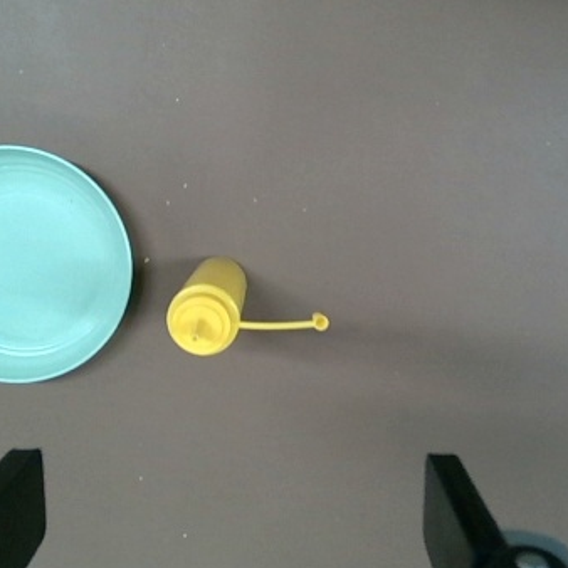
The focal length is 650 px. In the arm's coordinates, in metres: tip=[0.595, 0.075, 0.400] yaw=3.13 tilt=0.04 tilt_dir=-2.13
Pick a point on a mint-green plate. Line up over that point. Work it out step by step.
Mint-green plate: pixel (12, 262)
Where the gripper would land: (256, 262)
Gap right in the image: about -0.207 m
Gap up in the image: about 0.003 m
Image right, in the arm's axes = (cos(yaw), sin(yaw)) = (cos(3.13), sin(3.13)) = (-1.000, 0.012)
Image up, in the arm's axes = (-sin(yaw), cos(yaw)) = (-0.012, -1.000)
Move = gap right * image right + gap up * image up = -0.207 * (-1.000, 0.012) + 0.003 * (-0.012, -1.000) = (0.207, -0.005) m
Target = tip + move = (0.595, 0.075) + (0.207, -0.005) = (0.802, 0.070) m
Length of the move = sqrt(0.207^2 + (-0.005)^2) = 0.207 m
Lined up already (within 0.02 m)? 0.207 >= 0.02, so no
